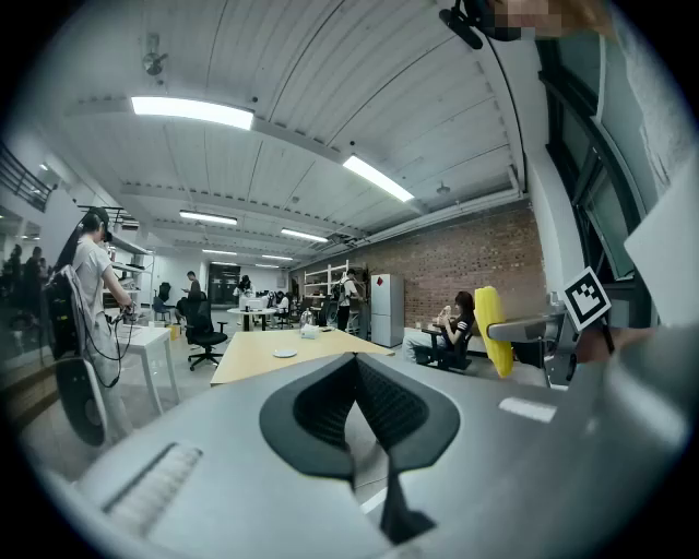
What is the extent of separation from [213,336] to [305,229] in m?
3.43

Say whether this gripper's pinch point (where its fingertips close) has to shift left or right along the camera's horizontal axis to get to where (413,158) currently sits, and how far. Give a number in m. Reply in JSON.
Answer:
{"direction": "right", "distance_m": 0.825}

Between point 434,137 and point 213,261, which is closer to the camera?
point 434,137

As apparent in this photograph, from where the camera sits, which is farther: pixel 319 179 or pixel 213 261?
pixel 213 261

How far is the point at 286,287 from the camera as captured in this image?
6315mm

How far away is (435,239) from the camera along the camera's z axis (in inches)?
122.91

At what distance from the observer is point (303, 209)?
10.788 ft

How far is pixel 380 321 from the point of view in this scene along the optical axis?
3289 mm

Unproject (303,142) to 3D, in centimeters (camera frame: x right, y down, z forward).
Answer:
(-53.7, -146.8, 148.9)

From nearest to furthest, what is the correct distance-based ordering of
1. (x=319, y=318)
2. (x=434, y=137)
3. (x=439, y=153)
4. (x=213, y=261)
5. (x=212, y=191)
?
(x=434, y=137) < (x=439, y=153) < (x=212, y=191) < (x=319, y=318) < (x=213, y=261)

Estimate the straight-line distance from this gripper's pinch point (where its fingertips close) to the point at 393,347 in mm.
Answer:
3414

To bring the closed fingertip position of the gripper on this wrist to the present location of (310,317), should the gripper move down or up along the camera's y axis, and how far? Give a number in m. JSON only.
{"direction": "down", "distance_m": 0.346}

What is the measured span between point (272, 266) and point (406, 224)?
518.3 cm

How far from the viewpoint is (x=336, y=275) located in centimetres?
527.9

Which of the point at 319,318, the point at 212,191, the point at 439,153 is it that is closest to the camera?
the point at 439,153

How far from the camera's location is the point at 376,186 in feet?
8.11

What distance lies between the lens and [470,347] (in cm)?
245.1

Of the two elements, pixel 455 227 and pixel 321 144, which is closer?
pixel 321 144

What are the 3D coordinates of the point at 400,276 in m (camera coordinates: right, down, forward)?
(1.058, 0.037, 3.503)

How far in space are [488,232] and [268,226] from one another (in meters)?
5.00

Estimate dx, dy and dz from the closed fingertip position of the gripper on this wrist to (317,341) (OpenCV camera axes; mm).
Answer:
(-287, 485, 1156)

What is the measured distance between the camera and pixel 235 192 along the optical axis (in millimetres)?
2436

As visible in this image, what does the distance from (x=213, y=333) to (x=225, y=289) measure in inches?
161.97

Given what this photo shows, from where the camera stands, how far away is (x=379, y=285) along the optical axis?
11.153ft

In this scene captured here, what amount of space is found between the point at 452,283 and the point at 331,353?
107.35 inches

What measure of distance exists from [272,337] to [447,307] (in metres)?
2.42

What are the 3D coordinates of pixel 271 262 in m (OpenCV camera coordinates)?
(-3.081, -0.481, 5.936)
